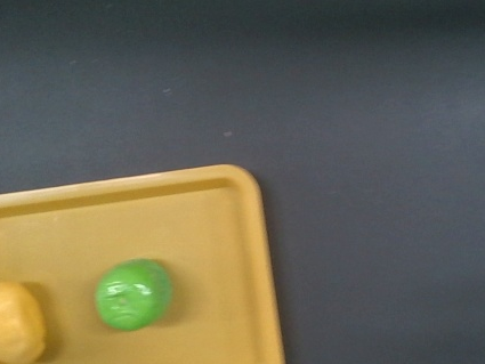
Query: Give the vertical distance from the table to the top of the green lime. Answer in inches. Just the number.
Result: 2.4
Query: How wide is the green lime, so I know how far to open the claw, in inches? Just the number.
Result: 3.1
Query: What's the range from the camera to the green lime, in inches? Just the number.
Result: 17.6
